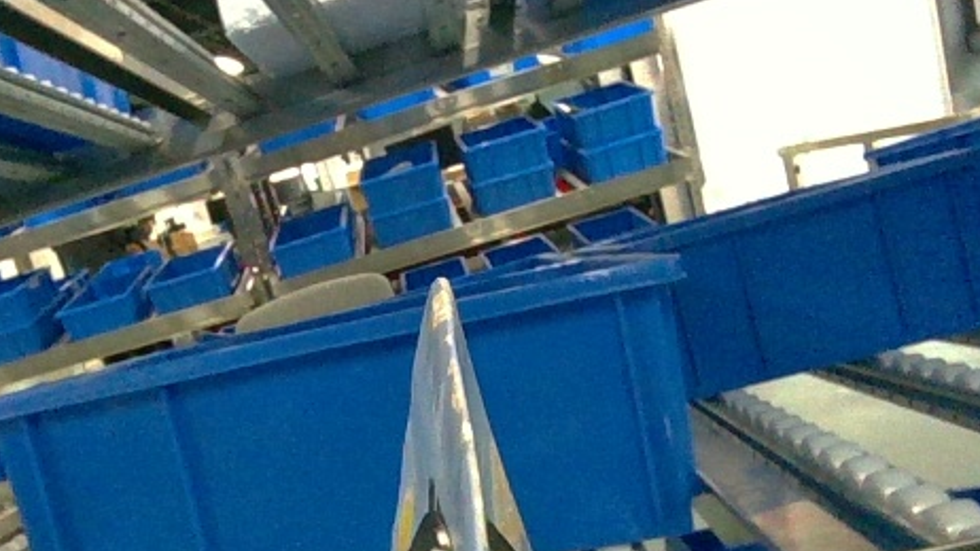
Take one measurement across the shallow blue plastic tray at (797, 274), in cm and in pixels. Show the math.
True span ≈ 16.2 cm
Edge pixels: (778, 198), (820, 365)
Span in pixels = √((820 - 778)² + (365 - 198)²) = 172 px
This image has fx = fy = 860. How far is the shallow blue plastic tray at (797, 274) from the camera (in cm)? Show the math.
Distance = focal length · true span / span in pixels = 860 · 16.2 / 172 = 81.0 cm
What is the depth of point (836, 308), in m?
0.790
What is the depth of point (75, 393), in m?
0.553
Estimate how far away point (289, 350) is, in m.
0.526
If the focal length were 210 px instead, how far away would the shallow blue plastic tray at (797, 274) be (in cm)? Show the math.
Distance = focal length · true span / span in pixels = 210 · 16.2 / 172 = 19.8 cm
